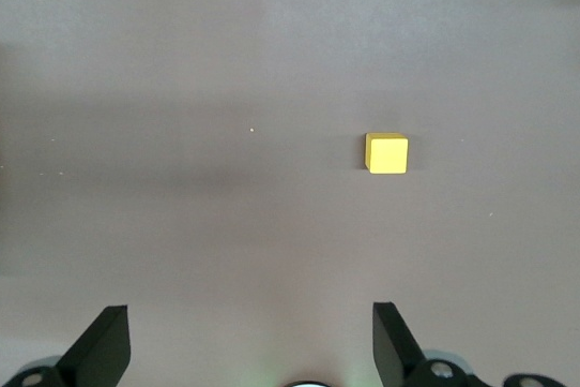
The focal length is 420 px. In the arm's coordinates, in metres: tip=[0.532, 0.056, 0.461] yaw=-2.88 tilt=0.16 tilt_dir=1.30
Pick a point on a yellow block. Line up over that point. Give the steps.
Yellow block: pixel (386, 148)
Spot straight below the gripper: (292, 122)
Error right in the image ≈ 0.130 m
Error up in the image ≈ -0.028 m
Image right, in the arm's axes = (cos(yaw), sin(yaw)) = (cos(-2.88), sin(-2.88)) = (-0.966, -0.259)
Image up, in the arm's axes = (-sin(yaw), cos(yaw)) = (0.259, -0.966)
Move = error right × image right + error up × image up = 0.130 × (-0.966, -0.259) + (-0.028) × (0.259, -0.966) = (-0.133, -0.007) m
New position = tip + move = (0.532, 0.056) + (-0.133, -0.007) = (0.399, 0.049) m
Distance to move = √((-0.133)² + (-0.007)²) = 0.133 m
Already lined up (within 0.02 m)? 0.133 ≥ 0.02, so no
